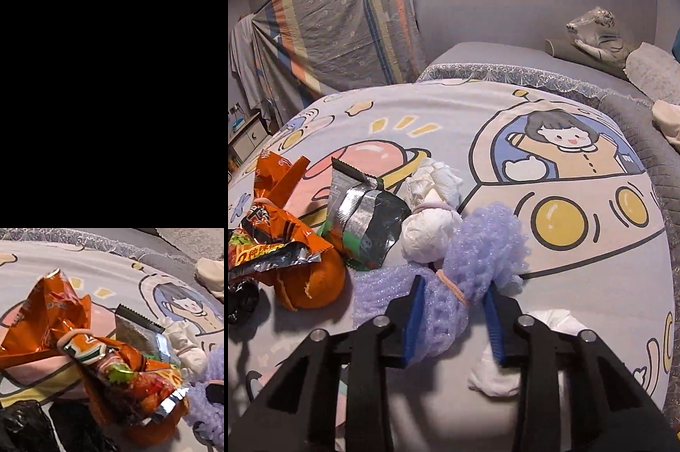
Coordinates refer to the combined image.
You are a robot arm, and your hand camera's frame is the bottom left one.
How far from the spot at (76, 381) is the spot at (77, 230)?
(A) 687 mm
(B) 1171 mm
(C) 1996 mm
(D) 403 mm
(B)
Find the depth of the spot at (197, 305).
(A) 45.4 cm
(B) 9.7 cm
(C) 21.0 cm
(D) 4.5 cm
(A)
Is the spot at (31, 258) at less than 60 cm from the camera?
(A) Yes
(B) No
(A)
